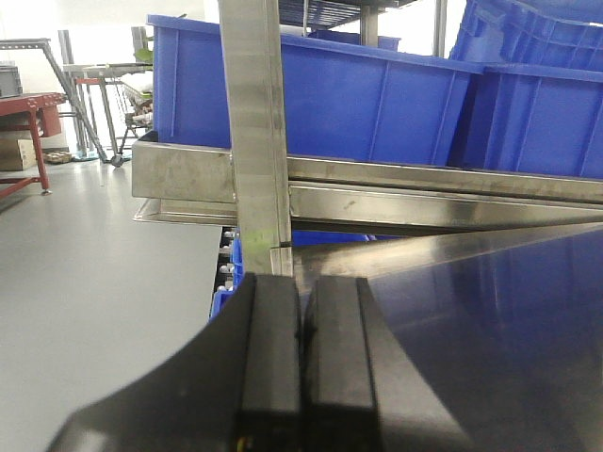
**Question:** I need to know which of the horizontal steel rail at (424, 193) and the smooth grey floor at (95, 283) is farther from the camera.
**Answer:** the smooth grey floor

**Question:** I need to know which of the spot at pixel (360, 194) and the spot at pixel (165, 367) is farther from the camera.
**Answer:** the spot at pixel (360, 194)

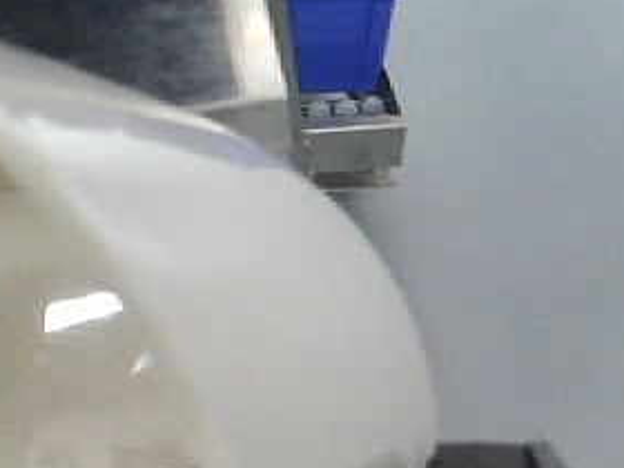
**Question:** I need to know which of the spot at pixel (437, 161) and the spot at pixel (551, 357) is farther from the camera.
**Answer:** the spot at pixel (437, 161)

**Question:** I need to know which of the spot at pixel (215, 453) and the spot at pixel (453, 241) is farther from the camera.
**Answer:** the spot at pixel (453, 241)

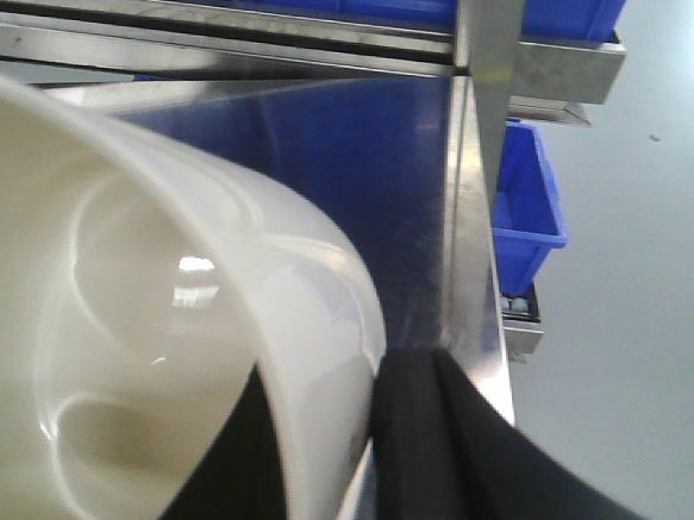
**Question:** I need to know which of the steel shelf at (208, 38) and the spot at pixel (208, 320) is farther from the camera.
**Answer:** the steel shelf at (208, 38)

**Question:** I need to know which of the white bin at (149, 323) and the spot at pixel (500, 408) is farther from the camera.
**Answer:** the spot at pixel (500, 408)

